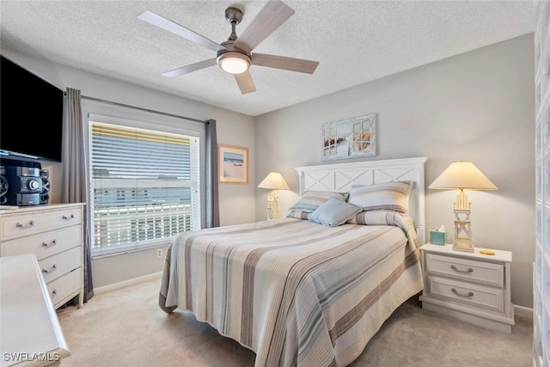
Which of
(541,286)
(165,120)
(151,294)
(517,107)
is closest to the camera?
(541,286)

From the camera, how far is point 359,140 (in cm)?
335

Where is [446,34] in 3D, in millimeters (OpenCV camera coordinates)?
(1548, -1342, 2234)

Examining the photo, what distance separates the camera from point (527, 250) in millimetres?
2266

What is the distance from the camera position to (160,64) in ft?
8.89

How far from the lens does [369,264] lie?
1.71 meters

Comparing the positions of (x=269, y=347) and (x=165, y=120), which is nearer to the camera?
(x=269, y=347)

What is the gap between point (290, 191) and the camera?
4145 mm

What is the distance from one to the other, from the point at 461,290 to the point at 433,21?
2.30m

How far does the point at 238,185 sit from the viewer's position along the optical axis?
4.45 meters

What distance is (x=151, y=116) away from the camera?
3.38 meters

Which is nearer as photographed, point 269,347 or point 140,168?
point 269,347

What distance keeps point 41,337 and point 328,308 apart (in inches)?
46.1

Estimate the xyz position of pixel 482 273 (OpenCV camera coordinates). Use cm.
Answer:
(174, 75, 207)

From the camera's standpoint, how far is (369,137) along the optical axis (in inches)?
128

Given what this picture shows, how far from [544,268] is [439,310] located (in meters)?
1.56

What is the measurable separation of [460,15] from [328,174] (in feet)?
6.93

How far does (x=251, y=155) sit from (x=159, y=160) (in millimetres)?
1681

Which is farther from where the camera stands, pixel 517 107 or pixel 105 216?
pixel 105 216

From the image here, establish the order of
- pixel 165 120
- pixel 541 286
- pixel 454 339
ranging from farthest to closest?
pixel 165 120 > pixel 454 339 > pixel 541 286

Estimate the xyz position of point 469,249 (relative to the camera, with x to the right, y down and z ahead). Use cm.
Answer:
(174, 59, 221)

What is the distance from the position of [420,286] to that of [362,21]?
2.42m

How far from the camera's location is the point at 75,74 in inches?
108
